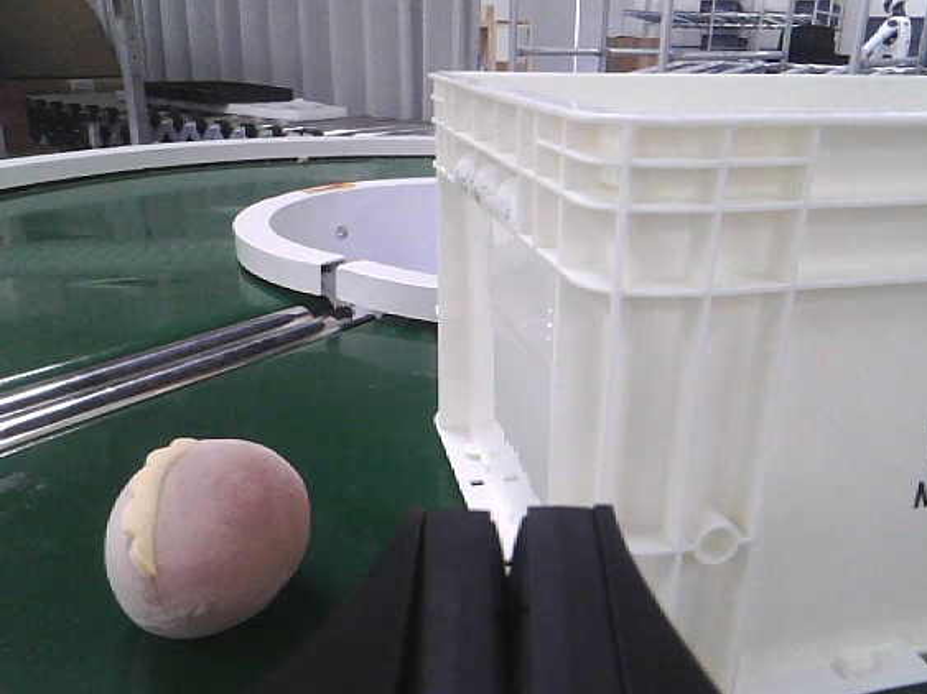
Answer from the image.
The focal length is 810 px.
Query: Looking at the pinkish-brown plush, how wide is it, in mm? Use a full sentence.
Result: The physical width of the pinkish-brown plush comes out to 79 millimeters.
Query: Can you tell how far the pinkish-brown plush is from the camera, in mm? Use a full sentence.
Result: From where the picture was taken, the pinkish-brown plush is about 316 millimeters away.
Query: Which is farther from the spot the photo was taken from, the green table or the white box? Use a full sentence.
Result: Given the green table and the white box, the farther one from the lens is the green table.
